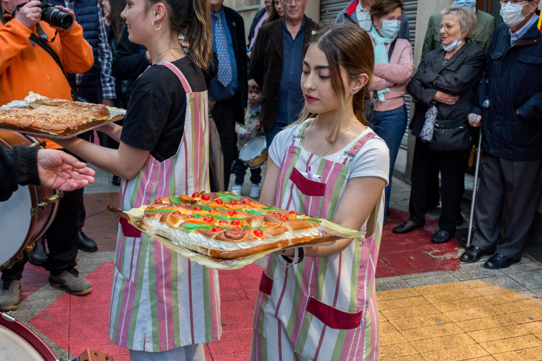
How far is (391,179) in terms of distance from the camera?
6.74 meters

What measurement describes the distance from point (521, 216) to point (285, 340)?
11.1ft

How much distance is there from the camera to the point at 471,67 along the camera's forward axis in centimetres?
483

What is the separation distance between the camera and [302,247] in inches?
68.2

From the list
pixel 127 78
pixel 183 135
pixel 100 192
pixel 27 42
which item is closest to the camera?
pixel 183 135

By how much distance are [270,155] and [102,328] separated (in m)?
2.03

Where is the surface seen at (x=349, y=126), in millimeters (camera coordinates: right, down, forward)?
(308, -213, 2059)

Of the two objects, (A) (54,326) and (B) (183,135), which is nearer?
(B) (183,135)

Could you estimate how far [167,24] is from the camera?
225cm

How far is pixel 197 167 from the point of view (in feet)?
7.52

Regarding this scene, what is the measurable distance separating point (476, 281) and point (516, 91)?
1.63m

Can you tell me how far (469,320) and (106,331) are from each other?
249 cm

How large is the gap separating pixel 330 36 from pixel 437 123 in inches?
129

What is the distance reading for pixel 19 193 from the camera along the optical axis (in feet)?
8.46

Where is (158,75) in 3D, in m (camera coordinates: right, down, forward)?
(-0.45, -0.42, 2.08)

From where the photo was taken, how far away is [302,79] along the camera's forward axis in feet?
6.91

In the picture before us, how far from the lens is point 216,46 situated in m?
5.25

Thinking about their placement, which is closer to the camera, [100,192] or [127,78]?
[127,78]

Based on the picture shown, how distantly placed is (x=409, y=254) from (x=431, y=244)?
0.37 meters

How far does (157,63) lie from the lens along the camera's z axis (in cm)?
224

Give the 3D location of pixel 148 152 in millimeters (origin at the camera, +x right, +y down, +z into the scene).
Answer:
(-501, -115, 2126)

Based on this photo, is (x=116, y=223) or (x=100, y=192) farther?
(x=100, y=192)

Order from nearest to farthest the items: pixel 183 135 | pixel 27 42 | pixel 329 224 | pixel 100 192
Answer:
1. pixel 329 224
2. pixel 183 135
3. pixel 27 42
4. pixel 100 192
